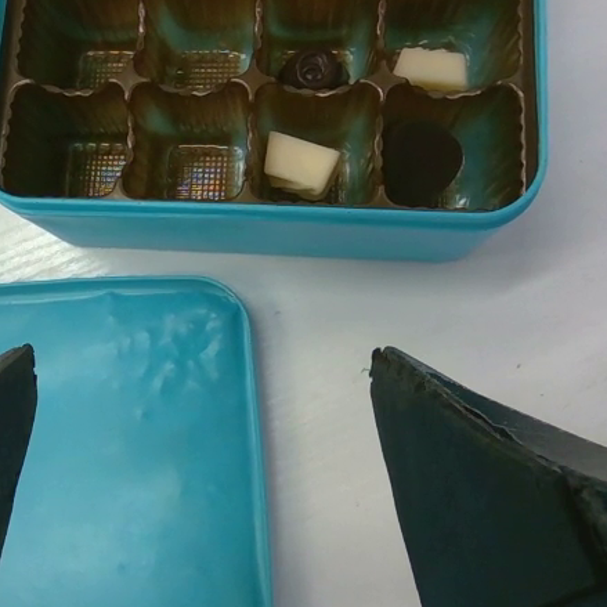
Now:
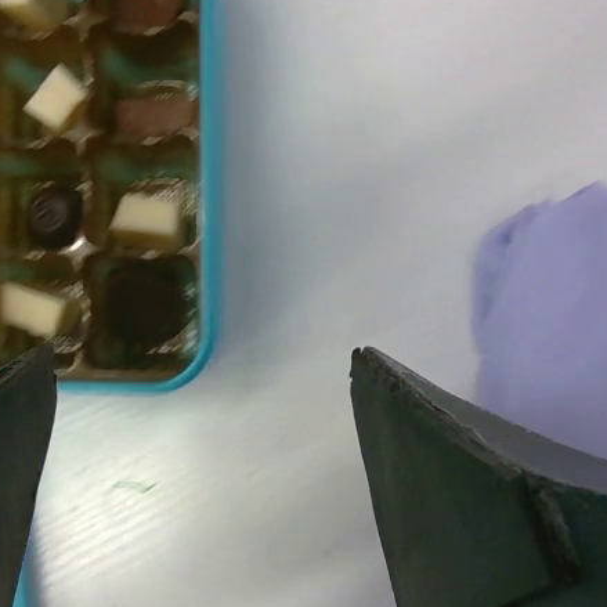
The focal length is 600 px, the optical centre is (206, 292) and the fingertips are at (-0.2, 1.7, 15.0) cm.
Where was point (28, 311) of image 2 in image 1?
[294, 164]
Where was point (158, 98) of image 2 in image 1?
out of view
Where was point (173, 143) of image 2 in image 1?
out of view
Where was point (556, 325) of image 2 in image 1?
out of view
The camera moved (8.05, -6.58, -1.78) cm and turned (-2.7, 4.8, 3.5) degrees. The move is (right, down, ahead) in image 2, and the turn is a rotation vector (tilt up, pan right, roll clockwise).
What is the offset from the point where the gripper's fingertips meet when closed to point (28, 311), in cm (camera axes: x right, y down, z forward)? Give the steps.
In image 1: (294, 164)
Lens distortion: small
With the camera's turn undone = (294, 164) rotated by (2.7, -4.8, -3.5) degrees = (235, 132)
Disparity in x = 235 - 28 = 207 px
Pixels from centre = 235 - 206 = 29 px
Depth = (focal length * move right - pixels from centre * move ahead) / disparity = (600 * 8.05 - 29 * (-1.78)) / 207 = (4830 - (-51.62)) / 207 = 4881.62 / 207 = 23.6 cm
Right of the camera = (x - centre x) * depth / focal length = (28 - 206) * 23.6 / 600 = -7.0 cm
Down from the camera = (y - centre y) * depth / focal length = (311 - 292) * 23.6 / 600 = 0.7 cm
Offset = (right, down, depth) - fingertips = (-7.0, 0.7, 23.6) - (-0.2, 1.7, 15.0) = (-6.8, -1.0, 8.6) cm
If I closed now, would that point be between the fingertips? no
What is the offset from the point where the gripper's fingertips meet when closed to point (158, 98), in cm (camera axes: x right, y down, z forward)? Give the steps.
In image 1: out of view, so can't triangulate
Estimated depth: about 23.7 cm
Right of the camera = (x - centre x) * depth / focal length = (158 - 206) * 23.7 / 600 = -1.9 cm
Down from the camera = (y - centre y) * depth / focal length = (98 - 292) * 23.7 / 600 = -7.7 cm
Offset = (right, down, depth) - fingertips = (-1.9, -7.7, 23.7) - (-0.2, 1.7, 15.0) = (-1.7, -9.4, 8.7) cm
If I closed now, would that point be between the fingertips? no
